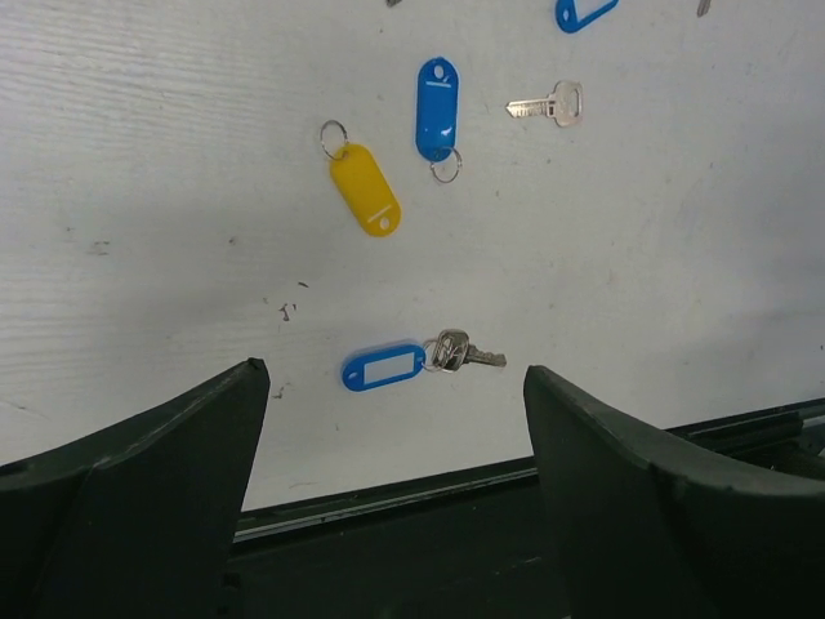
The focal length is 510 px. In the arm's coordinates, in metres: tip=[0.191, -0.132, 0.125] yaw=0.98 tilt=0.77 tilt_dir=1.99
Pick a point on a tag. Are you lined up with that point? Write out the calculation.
Tag: pixel (356, 174)
Going straight down, the gripper lands at: (297, 296)
Offset right in the image ≈ 0.031 m
Offset up in the image ≈ 0.058 m
Image right, in the arm's axes = (cos(yaw), sin(yaw)) = (cos(0.98), sin(0.98)) = (0.557, 0.830)
Image up, in the arm's axes = (-sin(yaw), cos(yaw)) = (-0.830, 0.557)
Move = offset right * image right + offset up * image up = 0.031 * (0.557, 0.830) + 0.058 * (-0.830, 0.557) = (-0.031, 0.058) m
Goal = tip + move = (0.191, -0.132) + (-0.031, 0.058) = (0.160, -0.074) m
Length of the move = sqrt((-0.031)^2 + 0.058^2) = 0.066 m
Lined up (within 0.02 m)? 0.066 >= 0.02, so no
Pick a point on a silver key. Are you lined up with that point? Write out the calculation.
Silver key: pixel (562, 103)
Going straight down, the gripper lands at: (297, 296)
Offset right in the image ≈ 0.156 m
Offset up in the image ≈ 0.098 m
Image right, in the arm's axes = (cos(yaw), sin(yaw)) = (cos(0.98), sin(0.98)) = (0.557, 0.830)
Image up, in the arm's axes = (-sin(yaw), cos(yaw)) = (-0.830, 0.557)
Move = offset right * image right + offset up * image up = 0.156 * (0.557, 0.830) + 0.098 * (-0.830, 0.557) = (0.006, 0.184) m
Goal = tip + move = (0.191, -0.132) + (0.006, 0.184) = (0.197, 0.052) m
Length of the move = sqrt(0.006^2 + 0.184^2) = 0.184 m
Lined up (within 0.02 m)? 0.184 >= 0.02, so no
